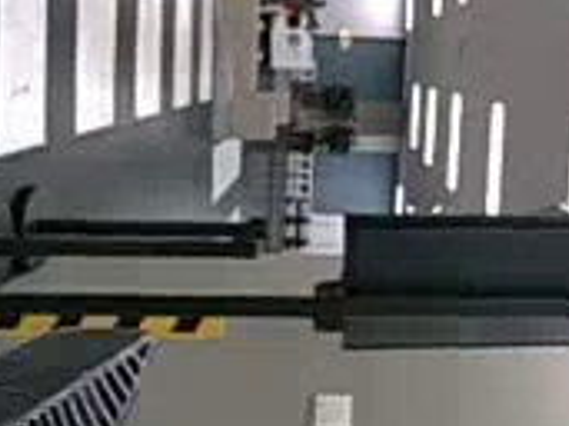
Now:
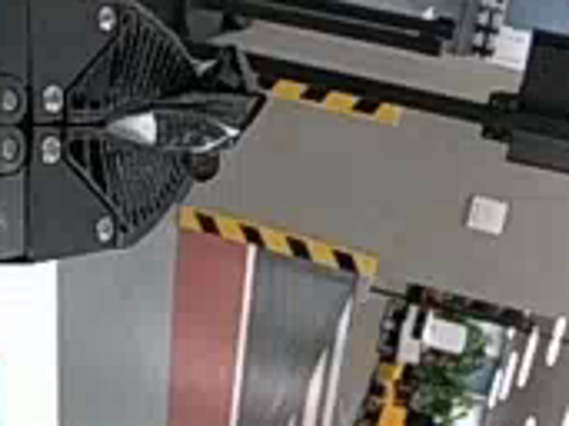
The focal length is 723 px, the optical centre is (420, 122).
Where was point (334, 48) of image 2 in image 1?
[141, 270]
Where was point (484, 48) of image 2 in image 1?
[297, 239]
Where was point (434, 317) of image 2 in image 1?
out of view
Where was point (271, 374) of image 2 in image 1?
out of view
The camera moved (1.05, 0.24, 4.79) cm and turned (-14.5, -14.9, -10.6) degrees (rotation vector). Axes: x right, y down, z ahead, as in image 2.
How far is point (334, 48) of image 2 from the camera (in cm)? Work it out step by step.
Same point in image 1: (141, 270)
Lens distortion: small
With the camera's turn undone = (141, 270) rotated by (14.5, 14.9, 10.6) degrees = (339, 49)
Parallax in x = 339 - 334 = 5 px, too small to triangulate
Depth by eye ≈ 263.0 cm
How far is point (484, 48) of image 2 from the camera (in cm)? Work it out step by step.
Same point in image 1: (297, 239)
Lens distortion: small
With the camera's turn undone = (297, 239) rotated by (14.5, 14.9, 10.6) degrees = (484, 48)
Parallax in x = 484 - 484 = 0 px, too small to triangulate
Depth by eye ≈ 1152.5 cm
